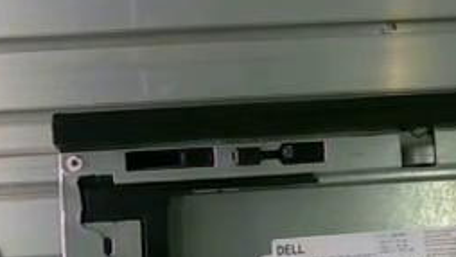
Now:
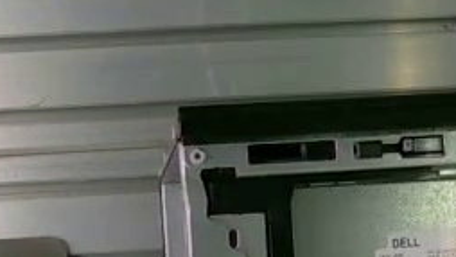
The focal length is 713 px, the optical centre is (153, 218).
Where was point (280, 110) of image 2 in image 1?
[158, 117]
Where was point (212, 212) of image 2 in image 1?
[86, 220]
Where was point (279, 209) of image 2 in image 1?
[155, 216]
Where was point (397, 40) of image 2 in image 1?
[331, 43]
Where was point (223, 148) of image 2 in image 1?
[100, 155]
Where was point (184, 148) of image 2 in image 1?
[61, 155]
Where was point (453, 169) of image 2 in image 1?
[334, 176]
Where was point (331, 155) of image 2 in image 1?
[210, 162]
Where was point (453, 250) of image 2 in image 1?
out of view
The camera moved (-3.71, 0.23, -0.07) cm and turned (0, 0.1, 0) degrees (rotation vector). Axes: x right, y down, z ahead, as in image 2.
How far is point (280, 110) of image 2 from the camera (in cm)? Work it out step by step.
Match in image 1: (158, 117)
Lens distortion: small
With the camera's turn undone = (158, 117) rotated by (0, -0.1, 0) degrees = (157, 117)
Shift in x = 157 - 280 = -123 px
Pixels from centre = 157 - 153 = 4 px
Depth = (focal length * move right - pixels from centre * move ahead) / shift = (713 * (-3.71) - 4 * (-0.07)) / (-123) = (-2645.23 - (-0.28)) / (-123) = -2644.95 / (-123) = 21.5 cm
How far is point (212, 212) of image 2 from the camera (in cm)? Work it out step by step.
Match in image 1: (86, 220)
Lens distortion: small
With the camera's turn undone = (86, 220) rotated by (0, -0.1, 0) degrees = (85, 220)
Shift in x = 85 - 212 = -127 px
Pixels from centre = 85 - 153 = -68 px
Depth = (focal length * move right - pixels from centre * move ahead) / shift = (713 * (-3.71) - (-68) * (-0.07)) / (-127) = (-2645.23 - 4.76) / (-127) = -2649.99 / (-127) = 20.9 cm
